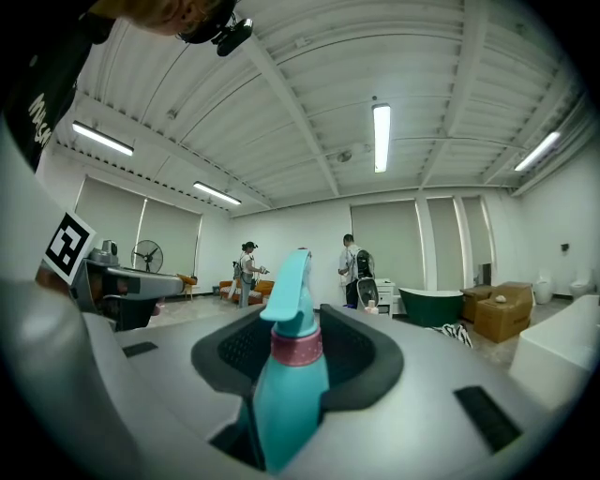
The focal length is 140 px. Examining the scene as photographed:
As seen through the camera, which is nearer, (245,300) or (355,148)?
(355,148)

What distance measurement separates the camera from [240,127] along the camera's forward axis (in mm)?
1521

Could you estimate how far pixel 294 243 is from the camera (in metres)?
3.596

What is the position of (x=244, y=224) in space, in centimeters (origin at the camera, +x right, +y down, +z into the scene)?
(-187.1, -41.6, 444.8)

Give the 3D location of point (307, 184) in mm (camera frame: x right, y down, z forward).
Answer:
(132, -1181, 3033)

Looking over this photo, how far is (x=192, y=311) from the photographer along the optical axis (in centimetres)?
233.7

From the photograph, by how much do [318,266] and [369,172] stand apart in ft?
7.555

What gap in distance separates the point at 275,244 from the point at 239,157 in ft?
7.698

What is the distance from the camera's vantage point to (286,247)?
3.665 m

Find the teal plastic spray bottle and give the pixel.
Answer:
(292, 376)

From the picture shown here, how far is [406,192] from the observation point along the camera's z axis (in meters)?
2.681

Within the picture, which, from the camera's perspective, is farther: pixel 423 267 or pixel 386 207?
pixel 386 207

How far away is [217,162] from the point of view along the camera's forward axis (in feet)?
7.137

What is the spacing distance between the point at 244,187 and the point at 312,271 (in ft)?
8.229

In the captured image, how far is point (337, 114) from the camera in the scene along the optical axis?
4.495 ft

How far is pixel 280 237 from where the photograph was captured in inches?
149.55

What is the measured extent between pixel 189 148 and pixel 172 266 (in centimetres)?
319.8

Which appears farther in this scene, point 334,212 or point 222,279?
point 222,279
